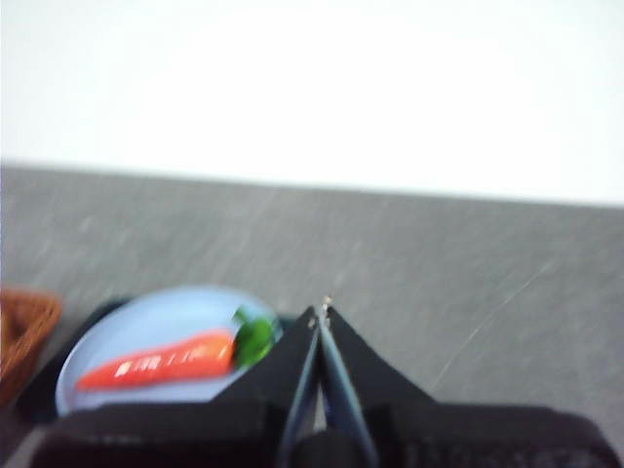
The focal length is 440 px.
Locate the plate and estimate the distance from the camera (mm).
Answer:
(146, 327), 467 mm

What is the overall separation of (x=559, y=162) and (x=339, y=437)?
781 millimetres

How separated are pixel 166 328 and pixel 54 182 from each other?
1.675 ft

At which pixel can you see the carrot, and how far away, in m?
[161, 360], 0.401 m

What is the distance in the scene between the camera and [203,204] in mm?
747

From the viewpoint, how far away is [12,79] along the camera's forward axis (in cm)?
79.6

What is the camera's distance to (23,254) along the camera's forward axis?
61.2cm

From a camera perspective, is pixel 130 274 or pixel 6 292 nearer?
pixel 6 292

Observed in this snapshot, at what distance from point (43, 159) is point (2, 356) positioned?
0.594m

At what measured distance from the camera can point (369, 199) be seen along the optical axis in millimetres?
774

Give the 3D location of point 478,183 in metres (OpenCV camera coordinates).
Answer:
(0.279, -0.086, 0.775)

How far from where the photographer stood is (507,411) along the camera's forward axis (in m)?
0.057

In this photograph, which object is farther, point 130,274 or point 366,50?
point 366,50

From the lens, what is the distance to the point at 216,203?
751mm

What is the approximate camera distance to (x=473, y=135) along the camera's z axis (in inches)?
28.91

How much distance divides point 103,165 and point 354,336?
2.883ft

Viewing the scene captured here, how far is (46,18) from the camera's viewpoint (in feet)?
2.406

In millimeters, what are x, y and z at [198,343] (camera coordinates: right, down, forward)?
(-113, 103, 409)

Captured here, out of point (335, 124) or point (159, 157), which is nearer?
point (335, 124)
